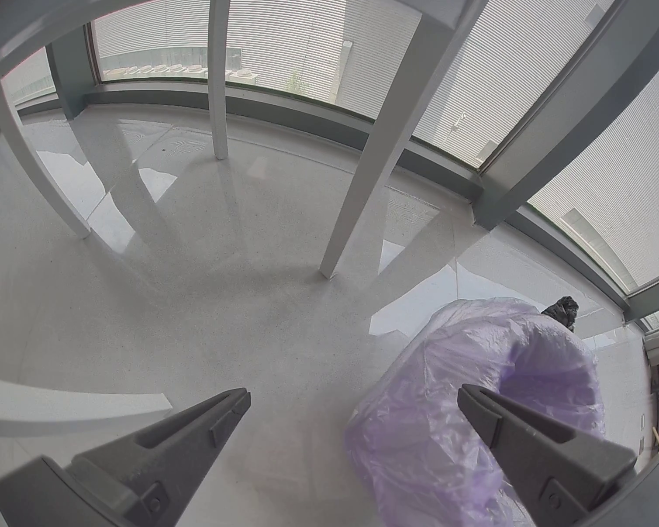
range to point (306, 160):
0.503 m.
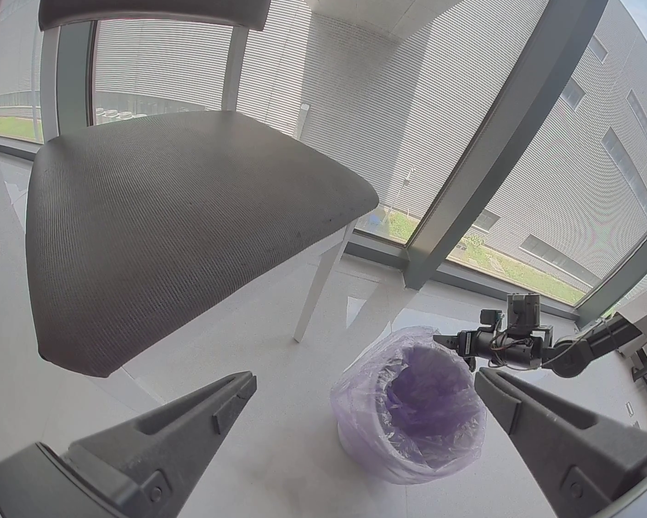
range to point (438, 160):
0.666 m.
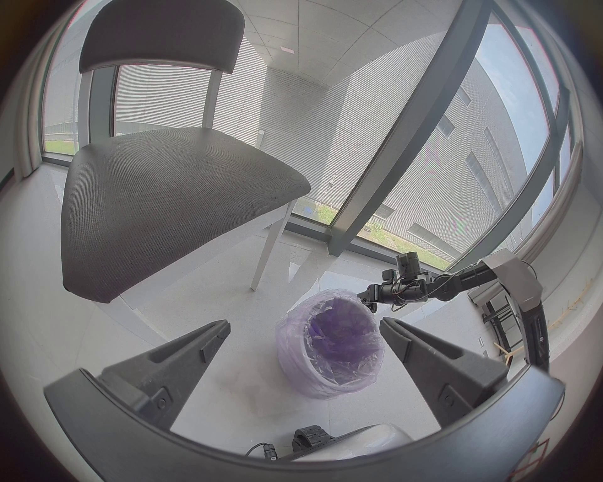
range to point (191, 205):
0.149 m.
